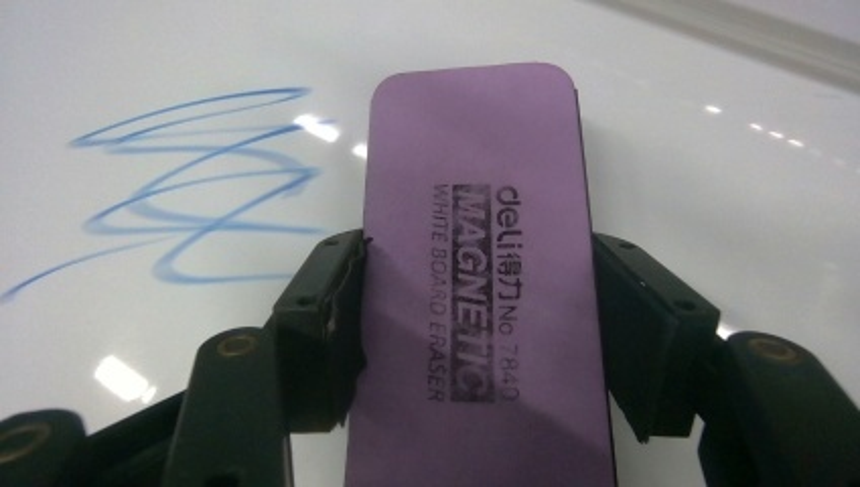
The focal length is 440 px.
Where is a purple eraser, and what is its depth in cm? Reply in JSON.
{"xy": [479, 410], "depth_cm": 7.9}
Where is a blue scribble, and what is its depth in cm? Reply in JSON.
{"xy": [153, 132], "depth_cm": 14.3}
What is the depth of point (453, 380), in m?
0.081
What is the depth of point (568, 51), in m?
0.144
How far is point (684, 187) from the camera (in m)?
0.129
